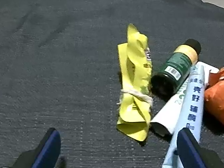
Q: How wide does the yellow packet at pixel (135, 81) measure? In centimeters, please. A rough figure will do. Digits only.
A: 2
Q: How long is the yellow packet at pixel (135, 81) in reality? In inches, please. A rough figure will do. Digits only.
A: 3
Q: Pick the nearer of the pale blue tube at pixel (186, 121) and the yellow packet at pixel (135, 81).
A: pale blue tube
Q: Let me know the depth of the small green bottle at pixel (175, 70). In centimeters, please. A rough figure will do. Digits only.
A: 16
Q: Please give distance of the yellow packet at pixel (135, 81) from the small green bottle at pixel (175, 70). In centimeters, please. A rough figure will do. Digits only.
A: 3
